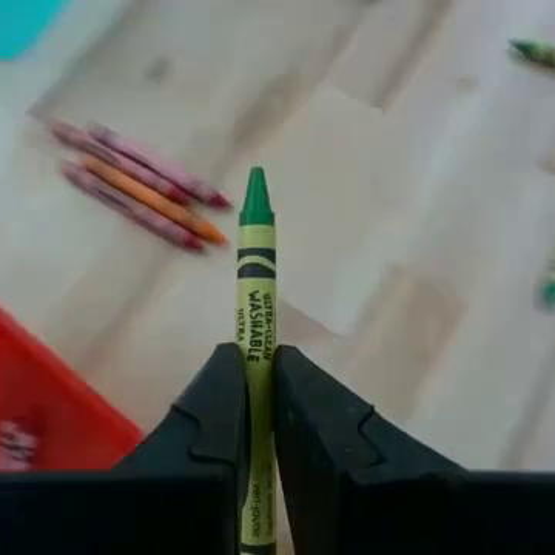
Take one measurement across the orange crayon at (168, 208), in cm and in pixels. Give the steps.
Physical span ≈ 9.1 cm
Edge pixels: (82, 159), (225, 241)
Span in the image = √((225 - 82)² + (241 - 159)²) = 165 px
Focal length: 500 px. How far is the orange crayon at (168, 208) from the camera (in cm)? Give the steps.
Depth = focal length × physical span / span in the image = 500 × 9.1 / 165 = 27.6 cm
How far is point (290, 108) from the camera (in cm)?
28.9
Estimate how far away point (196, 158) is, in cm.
28.0
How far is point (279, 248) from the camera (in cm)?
26.1
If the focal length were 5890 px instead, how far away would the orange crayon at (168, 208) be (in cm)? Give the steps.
Depth = focal length × physical span / span in the image = 5890 × 9.1 / 165 = 324.8 cm
